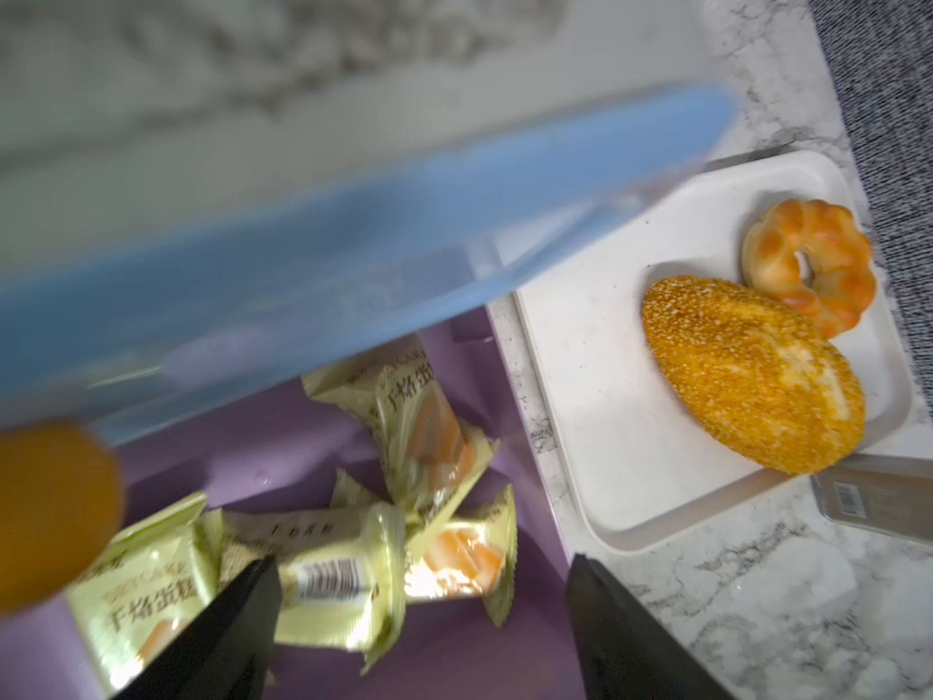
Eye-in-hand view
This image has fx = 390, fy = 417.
<question>Would shifting the marble at x=807, y=606 a little to the right in the picture bring it closer to the yellow-green packet at x=150, y=581 there?
(A) no
(B) yes</question>
<answer>A</answer>
<question>Which of the marble at x=807, y=606 or the yellow-green packet at x=150, y=581 does not have the other one to its right, from the camera's view?
(A) the marble
(B) the yellow-green packet</question>
<answer>A</answer>
<question>If both were identical tools, which would look smaller to this wrist camera, the marble at x=807, y=606 or the yellow-green packet at x=150, y=581?
(A) the yellow-green packet
(B) the marble</question>
<answer>B</answer>
<question>If a ripple spread out evenly in all directions from the camera, which object would it pass second, the yellow-green packet at x=150, y=581 or the marble at x=807, y=606?
(A) the marble
(B) the yellow-green packet</question>
<answer>A</answer>
